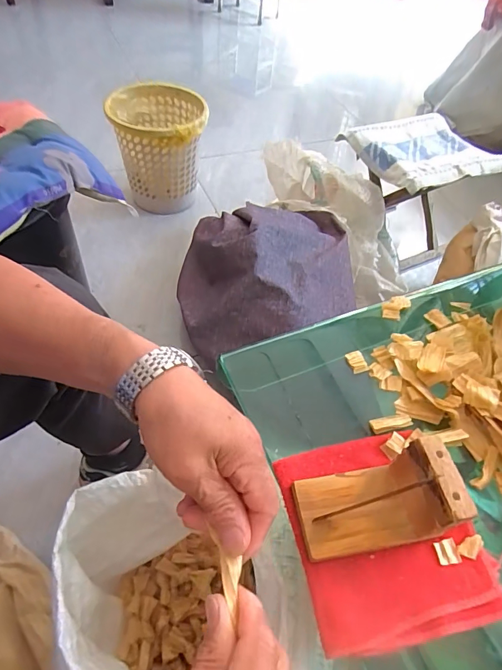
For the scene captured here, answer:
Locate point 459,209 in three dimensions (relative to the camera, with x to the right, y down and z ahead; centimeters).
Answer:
(64.5, -38.6, 126.6)

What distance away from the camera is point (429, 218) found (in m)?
1.328

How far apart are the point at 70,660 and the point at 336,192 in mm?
1024

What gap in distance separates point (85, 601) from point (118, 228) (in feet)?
3.007

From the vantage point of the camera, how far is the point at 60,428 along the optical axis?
504mm

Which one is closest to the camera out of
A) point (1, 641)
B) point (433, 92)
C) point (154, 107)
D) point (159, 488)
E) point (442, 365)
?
point (442, 365)

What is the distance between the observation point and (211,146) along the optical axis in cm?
139.2

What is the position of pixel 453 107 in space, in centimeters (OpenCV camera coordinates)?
(82.0, -91.7, 165.8)

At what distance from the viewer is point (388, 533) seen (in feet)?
1.076

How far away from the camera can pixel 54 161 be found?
2.054ft

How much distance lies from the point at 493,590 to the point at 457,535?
0.139 ft

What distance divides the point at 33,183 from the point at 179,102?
63.3cm

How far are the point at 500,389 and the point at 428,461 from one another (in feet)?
0.557

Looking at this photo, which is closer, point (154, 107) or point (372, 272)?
point (372, 272)

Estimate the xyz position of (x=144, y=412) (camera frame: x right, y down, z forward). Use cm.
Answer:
(-6.8, 5.0, 26.4)

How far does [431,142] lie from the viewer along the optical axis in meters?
1.092

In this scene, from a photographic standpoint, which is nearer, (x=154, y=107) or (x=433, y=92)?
(x=154, y=107)

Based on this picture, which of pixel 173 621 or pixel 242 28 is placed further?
pixel 242 28

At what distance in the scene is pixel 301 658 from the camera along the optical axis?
1.113 ft

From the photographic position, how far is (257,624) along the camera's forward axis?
226 millimetres

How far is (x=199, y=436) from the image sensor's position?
253 mm

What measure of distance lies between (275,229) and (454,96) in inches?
56.57

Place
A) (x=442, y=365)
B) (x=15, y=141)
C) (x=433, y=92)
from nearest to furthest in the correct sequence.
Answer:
(x=442, y=365), (x=15, y=141), (x=433, y=92)
